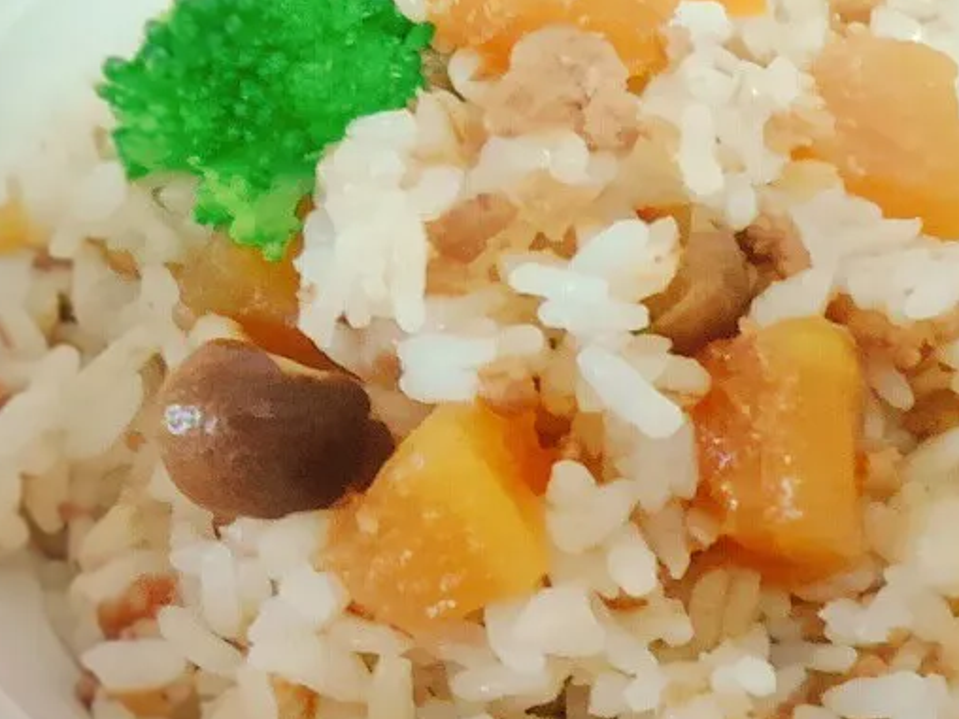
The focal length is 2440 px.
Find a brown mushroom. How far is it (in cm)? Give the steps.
Location: (265, 433)
Opposite edges: (159, 414), (389, 453)
Apparent size = √((389 - 159)² + (453 - 414)²) = 233 px
Real size ≈ 1.8 cm
Depth = focal length · real size / apparent size = 2440 · 1.8 / 233 = 18.8 cm
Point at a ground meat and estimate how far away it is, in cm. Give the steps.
Location: (565, 89)
Opposite edges: (503, 78), (639, 104)
Apparent size = √((639 - 503)² + (104 - 78)²) = 138 px
Real size ≈ 1.1 cm
Depth = focal length · real size / apparent size = 2440 · 1.1 / 138 = 19.4 cm
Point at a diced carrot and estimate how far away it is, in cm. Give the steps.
Location: (784, 444)
Opposite edges: (774, 323), (797, 576)
Apparent size = √((797 - 774)² + (576 - 323)²) = 254 px
Real size ≈ 2.0 cm
Depth = focal length · real size / apparent size = 2440 · 2.0 / 254 = 19.2 cm
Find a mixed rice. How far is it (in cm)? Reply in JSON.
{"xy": [610, 399], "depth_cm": 19.2}
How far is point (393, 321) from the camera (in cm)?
19.7
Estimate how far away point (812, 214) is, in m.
0.201
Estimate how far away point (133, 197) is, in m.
0.210
